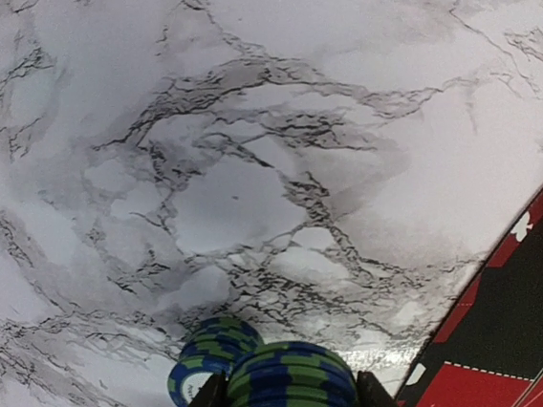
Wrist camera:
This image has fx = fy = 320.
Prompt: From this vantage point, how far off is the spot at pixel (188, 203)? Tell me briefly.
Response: Measured from the camera, the spot at pixel (188, 203) is 138 mm away.

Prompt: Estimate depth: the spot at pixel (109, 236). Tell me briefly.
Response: Looking through the camera, the spot at pixel (109, 236) is about 143 mm away.

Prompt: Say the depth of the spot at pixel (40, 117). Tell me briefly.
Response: In camera coordinates, the spot at pixel (40, 117) has a depth of 135 mm.

